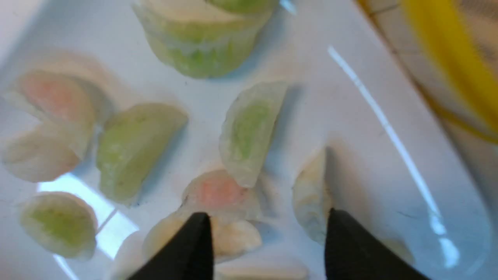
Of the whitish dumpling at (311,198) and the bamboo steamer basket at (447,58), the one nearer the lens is the bamboo steamer basket.
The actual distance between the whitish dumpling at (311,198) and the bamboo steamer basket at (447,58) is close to 4 inches.
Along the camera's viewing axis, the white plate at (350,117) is 7 inches out.
